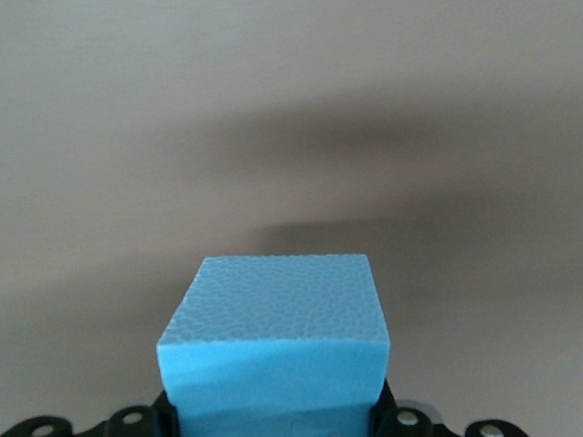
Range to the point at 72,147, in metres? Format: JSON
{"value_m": 0.21}

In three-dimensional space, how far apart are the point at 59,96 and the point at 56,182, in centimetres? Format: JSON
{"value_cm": 4}

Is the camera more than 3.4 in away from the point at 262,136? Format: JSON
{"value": true}

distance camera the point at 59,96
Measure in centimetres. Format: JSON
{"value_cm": 20}

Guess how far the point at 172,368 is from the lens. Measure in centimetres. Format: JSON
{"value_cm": 12}

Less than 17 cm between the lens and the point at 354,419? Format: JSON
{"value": true}

